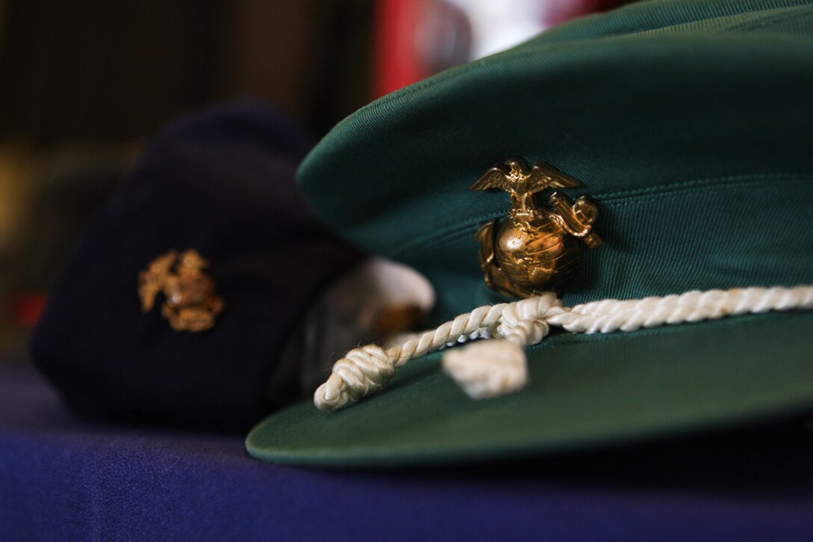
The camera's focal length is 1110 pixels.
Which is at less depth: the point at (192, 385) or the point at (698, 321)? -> point at (698, 321)
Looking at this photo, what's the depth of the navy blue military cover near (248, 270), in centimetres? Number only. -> 47.7
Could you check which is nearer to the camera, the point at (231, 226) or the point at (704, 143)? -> point at (704, 143)
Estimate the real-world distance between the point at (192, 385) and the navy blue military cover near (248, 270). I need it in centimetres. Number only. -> 5.8
